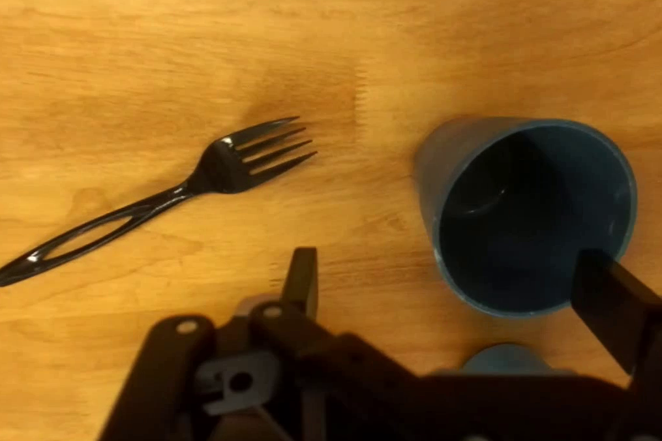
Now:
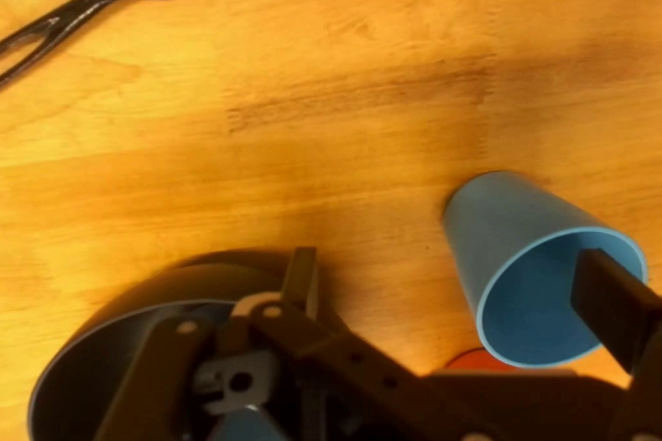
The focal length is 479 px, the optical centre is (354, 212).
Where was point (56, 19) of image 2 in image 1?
[144, 206]
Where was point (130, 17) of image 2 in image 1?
[200, 206]
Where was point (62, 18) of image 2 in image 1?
[149, 205]
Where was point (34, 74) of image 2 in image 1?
[112, 244]
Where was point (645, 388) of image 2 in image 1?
on the gripper
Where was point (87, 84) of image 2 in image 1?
[155, 254]
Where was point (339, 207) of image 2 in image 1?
hidden
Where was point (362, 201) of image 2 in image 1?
hidden
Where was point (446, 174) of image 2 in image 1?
[458, 341]
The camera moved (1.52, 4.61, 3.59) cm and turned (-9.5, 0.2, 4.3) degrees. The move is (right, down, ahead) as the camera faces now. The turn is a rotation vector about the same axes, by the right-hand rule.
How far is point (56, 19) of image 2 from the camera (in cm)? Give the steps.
Match in image 1: (144, 206)
Lens distortion: small
Corrected for the turn = (144, 206) rotated by (9.5, -0.2, -4.3) degrees = (136, 142)
Parallax in y = 142 - 19 = 123 px
Pixels from centre = 142 - 212 = -70 px
Depth = (focal length * move down - pixels from centre * move ahead) / parallax = (479 * 4.61 - (-70) * 3.59) / 123 = (2208.19 - (-251.3)) / 123 = 2459.49 / 123 = 20.0 cm
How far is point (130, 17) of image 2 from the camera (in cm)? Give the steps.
Match in image 1: (200, 206)
Lens distortion: small
Corrected for the turn = (200, 206) rotated by (9.5, -0.2, -4.3) degrees = (193, 138)
Parallax in y = 138 - 17 = 121 px
Pixels from centre = 138 - 212 = -74 px
Depth = (focal length * move down - pixels from centre * move ahead) / parallax = (479 * 4.61 - (-74) * 3.59) / 121 = (2208.19 - (-265.66)) / 121 = 2473.85 / 121 = 20.4 cm
